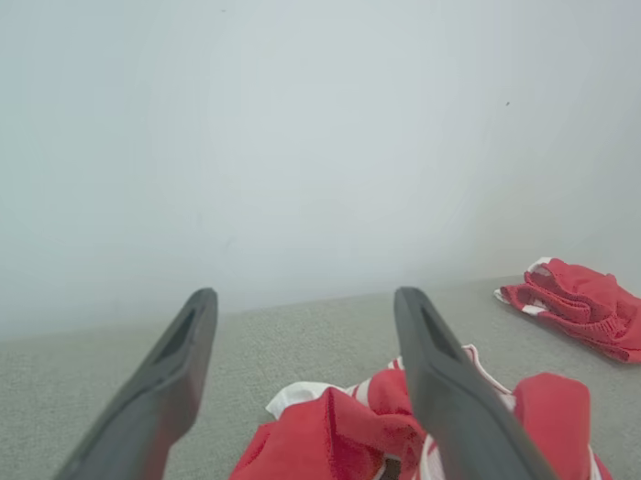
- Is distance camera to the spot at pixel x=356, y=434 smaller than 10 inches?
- yes
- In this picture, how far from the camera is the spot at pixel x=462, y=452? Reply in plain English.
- I'd estimate 2.6 inches.
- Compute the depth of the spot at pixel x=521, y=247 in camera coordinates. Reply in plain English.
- About 31.1 inches from the camera.
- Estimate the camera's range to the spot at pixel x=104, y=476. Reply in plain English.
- It's roughly 2.3 inches from the lens.
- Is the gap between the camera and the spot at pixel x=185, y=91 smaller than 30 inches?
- yes
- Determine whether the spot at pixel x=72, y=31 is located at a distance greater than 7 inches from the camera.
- yes
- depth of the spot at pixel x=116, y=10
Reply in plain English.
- Close to 15.1 inches.
